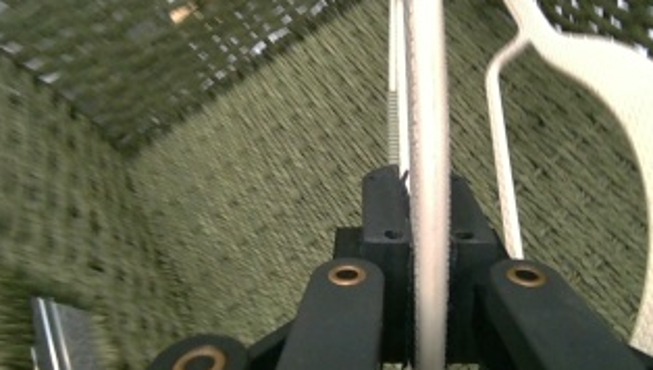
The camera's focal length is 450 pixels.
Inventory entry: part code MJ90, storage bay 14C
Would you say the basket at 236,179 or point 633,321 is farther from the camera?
The basket at 236,179
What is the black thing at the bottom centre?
It is a black robotic gripper.
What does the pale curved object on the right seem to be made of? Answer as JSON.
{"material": "plastic"}
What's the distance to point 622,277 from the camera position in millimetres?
Around 185mm
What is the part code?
Part code MJ90
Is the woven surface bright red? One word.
No
